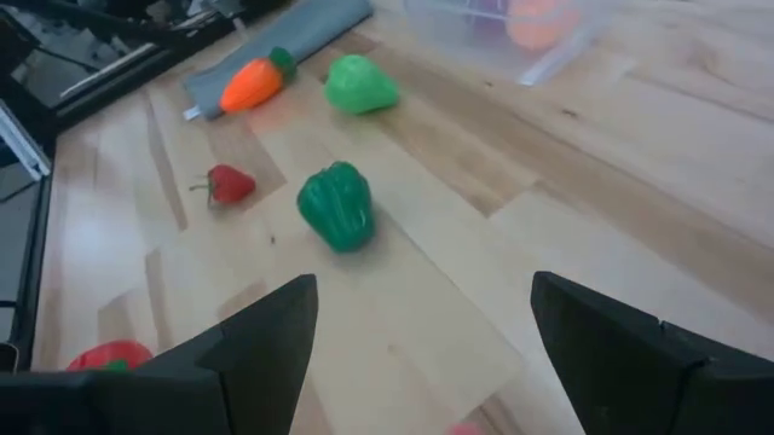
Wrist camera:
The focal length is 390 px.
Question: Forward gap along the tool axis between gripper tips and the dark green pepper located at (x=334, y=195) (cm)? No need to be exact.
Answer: 13 cm

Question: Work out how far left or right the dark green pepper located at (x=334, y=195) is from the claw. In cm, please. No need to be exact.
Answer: Left by 4 cm

